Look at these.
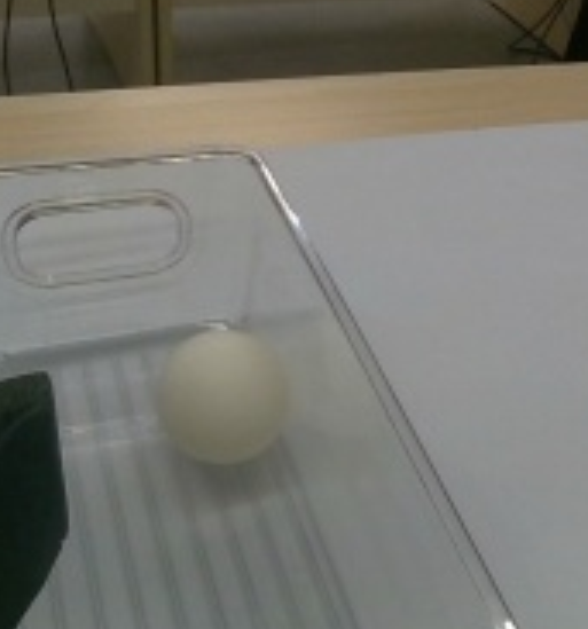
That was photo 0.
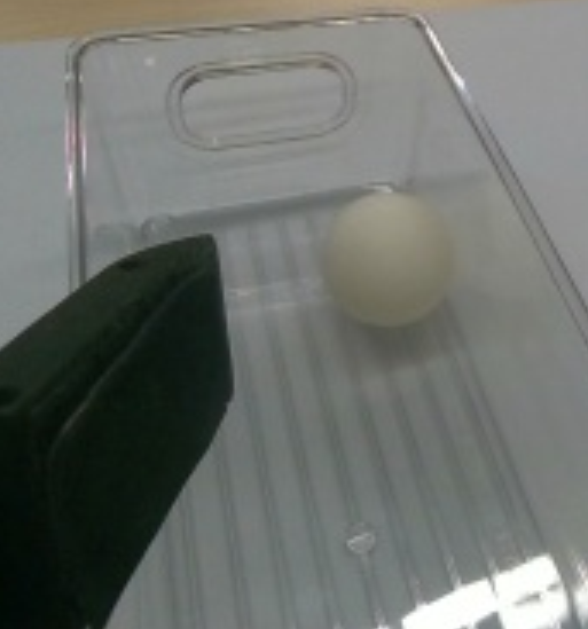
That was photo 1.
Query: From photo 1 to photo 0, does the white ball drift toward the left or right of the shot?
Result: left
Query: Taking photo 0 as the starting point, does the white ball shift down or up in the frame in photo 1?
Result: up
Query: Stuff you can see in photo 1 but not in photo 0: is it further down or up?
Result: down
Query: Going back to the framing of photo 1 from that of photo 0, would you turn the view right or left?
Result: left
